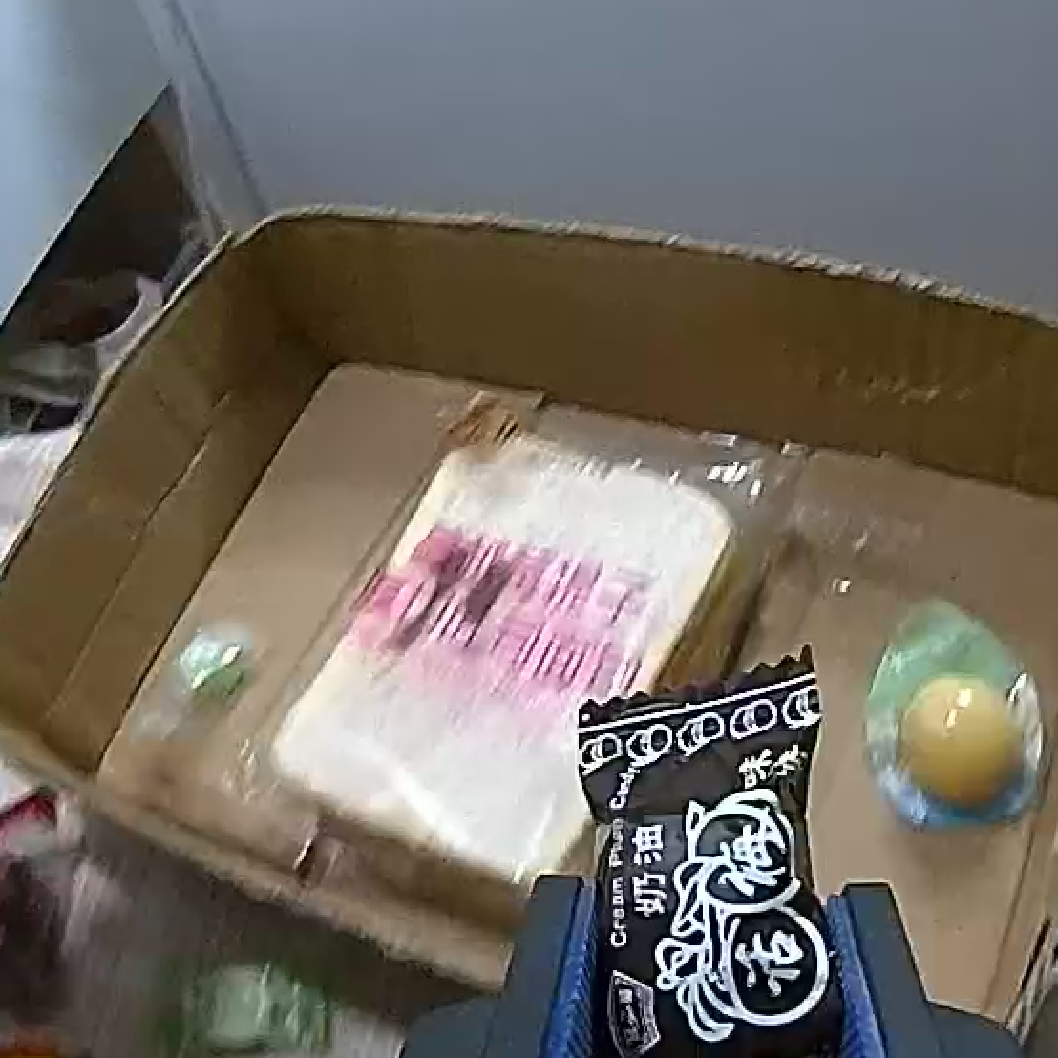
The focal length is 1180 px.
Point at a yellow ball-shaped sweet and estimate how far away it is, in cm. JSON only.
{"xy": [959, 732], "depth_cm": 25.0}
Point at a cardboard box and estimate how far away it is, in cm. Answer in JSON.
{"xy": [980, 447], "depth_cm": 29.2}
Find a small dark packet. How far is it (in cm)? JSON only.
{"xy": [715, 982], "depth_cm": 11.0}
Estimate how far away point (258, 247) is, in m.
0.316
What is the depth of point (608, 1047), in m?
0.110
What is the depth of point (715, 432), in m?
0.322
